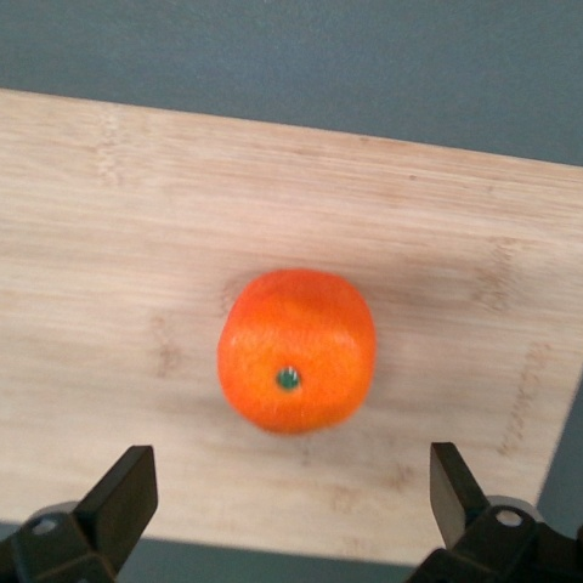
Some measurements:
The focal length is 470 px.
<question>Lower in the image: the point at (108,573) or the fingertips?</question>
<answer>the point at (108,573)</answer>
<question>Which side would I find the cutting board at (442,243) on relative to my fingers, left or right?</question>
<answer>right</answer>
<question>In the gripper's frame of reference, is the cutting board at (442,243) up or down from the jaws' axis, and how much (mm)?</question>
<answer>up: 82 mm</answer>
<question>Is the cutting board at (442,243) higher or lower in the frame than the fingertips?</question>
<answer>higher</answer>
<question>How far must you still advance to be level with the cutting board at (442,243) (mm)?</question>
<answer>approximately 62 mm</answer>
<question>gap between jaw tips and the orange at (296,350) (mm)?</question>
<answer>approximately 44 mm</answer>
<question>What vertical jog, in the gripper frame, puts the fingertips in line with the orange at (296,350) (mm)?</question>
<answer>up: 41 mm</answer>
